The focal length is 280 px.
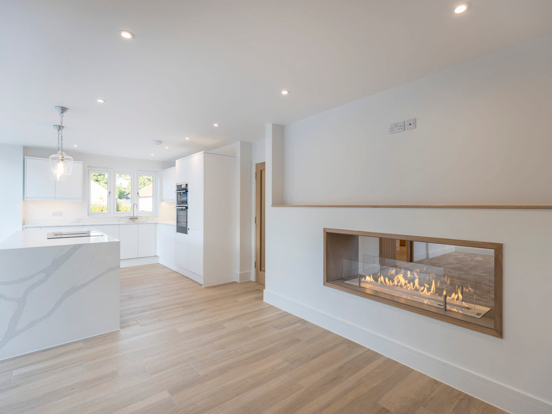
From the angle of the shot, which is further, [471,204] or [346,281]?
[346,281]

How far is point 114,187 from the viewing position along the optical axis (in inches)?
261

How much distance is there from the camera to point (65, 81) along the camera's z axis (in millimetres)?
2621

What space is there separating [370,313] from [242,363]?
1.26 m

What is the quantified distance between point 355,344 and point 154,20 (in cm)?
308

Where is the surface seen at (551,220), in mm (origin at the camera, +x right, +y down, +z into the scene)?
(1696, 84, 1673)

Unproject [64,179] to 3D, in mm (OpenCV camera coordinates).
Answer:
(-2712, -355, 3660)

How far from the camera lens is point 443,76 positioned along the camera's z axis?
92.6 inches

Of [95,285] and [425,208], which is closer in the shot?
[425,208]

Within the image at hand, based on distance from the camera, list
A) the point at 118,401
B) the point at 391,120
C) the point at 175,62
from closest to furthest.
the point at 118,401
the point at 175,62
the point at 391,120

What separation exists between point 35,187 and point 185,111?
420cm

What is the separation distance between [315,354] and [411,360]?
81 centimetres

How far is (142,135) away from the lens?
4581 millimetres

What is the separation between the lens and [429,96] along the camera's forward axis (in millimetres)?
2444

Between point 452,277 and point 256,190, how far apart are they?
334 cm

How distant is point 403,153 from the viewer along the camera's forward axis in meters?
2.63

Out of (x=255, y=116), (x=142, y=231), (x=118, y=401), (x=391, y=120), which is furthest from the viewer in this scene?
(x=142, y=231)

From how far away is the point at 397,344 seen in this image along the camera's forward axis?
2.41 metres

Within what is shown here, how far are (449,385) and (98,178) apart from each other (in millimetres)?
7159

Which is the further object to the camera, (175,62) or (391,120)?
(391,120)

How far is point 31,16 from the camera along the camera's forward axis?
174 centimetres

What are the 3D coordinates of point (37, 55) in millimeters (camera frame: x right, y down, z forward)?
(-1819, -1157, 2186)

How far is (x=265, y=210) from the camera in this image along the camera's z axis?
4201mm
